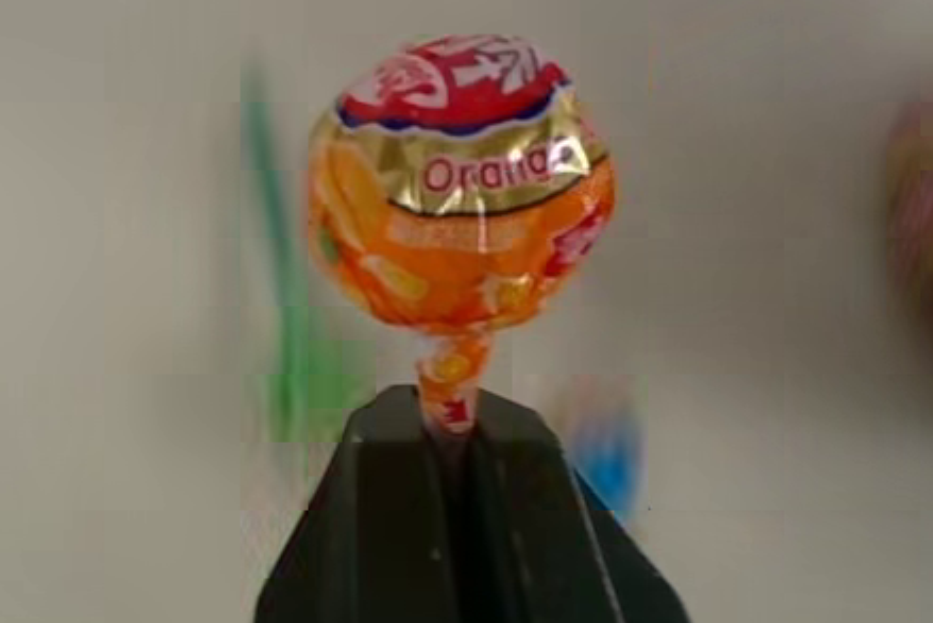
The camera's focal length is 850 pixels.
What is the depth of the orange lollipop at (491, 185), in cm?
8.4
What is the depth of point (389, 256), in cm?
7.8
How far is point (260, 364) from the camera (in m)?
0.169
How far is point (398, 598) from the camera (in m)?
0.062
